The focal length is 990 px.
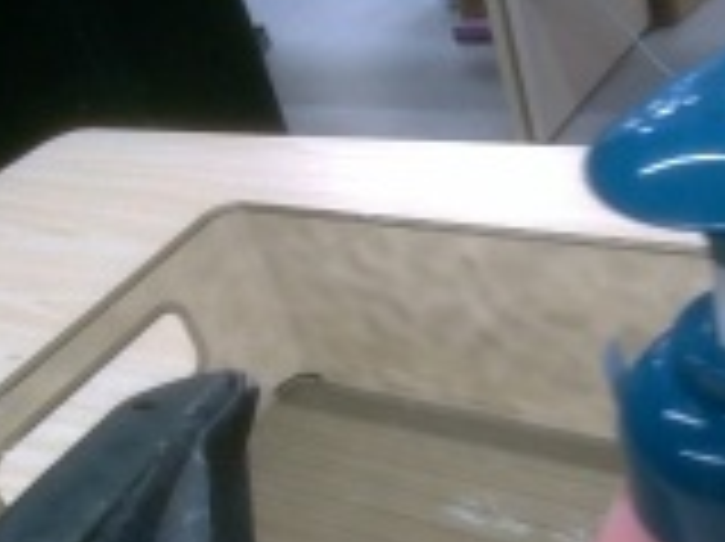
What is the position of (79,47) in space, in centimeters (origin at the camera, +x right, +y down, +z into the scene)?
(-40.1, -32.0, 155.1)

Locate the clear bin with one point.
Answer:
(6, 416)

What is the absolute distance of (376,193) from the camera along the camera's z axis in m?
0.502

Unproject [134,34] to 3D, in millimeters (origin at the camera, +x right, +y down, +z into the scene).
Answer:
(-324, -342, 1551)

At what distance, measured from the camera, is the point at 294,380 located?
0.381 metres

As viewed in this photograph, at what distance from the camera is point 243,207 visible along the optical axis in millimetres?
346

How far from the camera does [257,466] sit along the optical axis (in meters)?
0.351

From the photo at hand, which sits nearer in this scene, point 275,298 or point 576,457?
point 576,457

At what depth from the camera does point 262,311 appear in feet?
1.196

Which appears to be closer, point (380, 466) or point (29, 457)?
point (380, 466)

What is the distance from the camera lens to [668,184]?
0.344 feet

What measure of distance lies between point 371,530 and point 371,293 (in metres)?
0.079

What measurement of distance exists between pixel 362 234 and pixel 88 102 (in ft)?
4.397

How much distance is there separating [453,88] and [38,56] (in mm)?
1037

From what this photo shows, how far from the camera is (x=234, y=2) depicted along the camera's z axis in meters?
1.506

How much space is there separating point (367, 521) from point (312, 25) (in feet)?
8.950

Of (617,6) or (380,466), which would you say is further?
(617,6)

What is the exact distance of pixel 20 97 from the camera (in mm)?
1493
